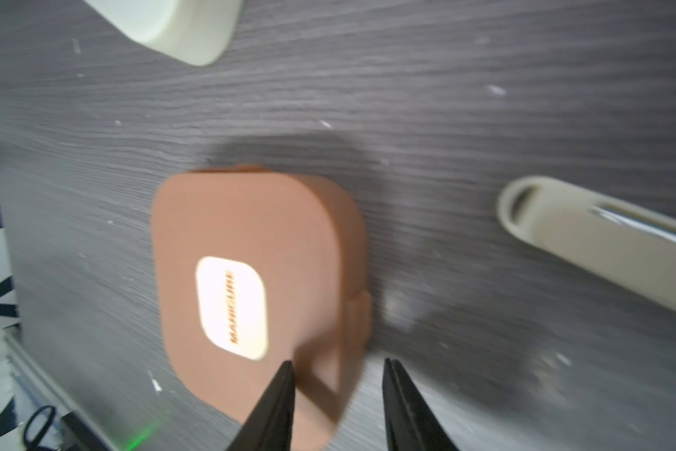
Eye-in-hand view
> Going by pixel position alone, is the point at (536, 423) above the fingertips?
no
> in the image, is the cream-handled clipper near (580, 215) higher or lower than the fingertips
higher
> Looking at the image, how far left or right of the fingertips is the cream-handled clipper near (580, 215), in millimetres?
right: 66
